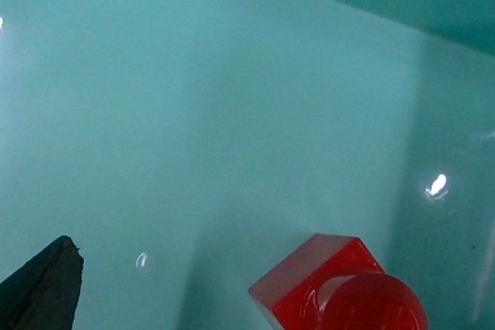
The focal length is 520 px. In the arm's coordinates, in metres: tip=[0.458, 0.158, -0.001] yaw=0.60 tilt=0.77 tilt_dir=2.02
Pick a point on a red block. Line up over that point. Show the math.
Red block: pixel (340, 312)
Where the gripper would land: (239, 242)
Offset right in the image ≈ 0.016 m
Offset up in the image ≈ -0.015 m
Image right, in the arm's axes = (cos(yaw), sin(yaw)) = (cos(0.60), sin(0.60)) = (0.825, 0.565)
Image up, in the arm's axes = (-sin(yaw), cos(yaw)) = (-0.565, 0.825)
Move = offset right * image right + offset up * image up = 0.016 * (0.825, 0.565) + (-0.015) * (-0.565, 0.825) = (0.022, -0.003) m
Target = tip + move = (0.458, 0.158) + (0.022, -0.003) = (0.480, 0.155) m
Distance to move = sqrt(0.022^2 + (-0.003)^2) = 0.022 m
Lined up to begin with (within 0.02 m)? 0.022 >= 0.02, so no
